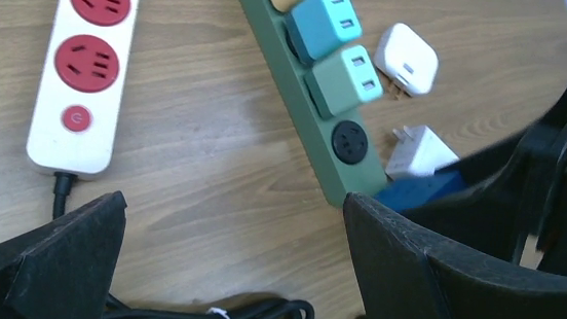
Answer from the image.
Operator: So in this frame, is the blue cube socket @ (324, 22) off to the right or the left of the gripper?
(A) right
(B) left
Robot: (A)
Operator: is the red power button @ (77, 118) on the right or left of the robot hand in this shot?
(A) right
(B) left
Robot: (B)
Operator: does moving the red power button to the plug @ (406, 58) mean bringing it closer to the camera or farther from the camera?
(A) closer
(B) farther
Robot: (B)
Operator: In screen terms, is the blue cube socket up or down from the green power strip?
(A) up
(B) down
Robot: (A)
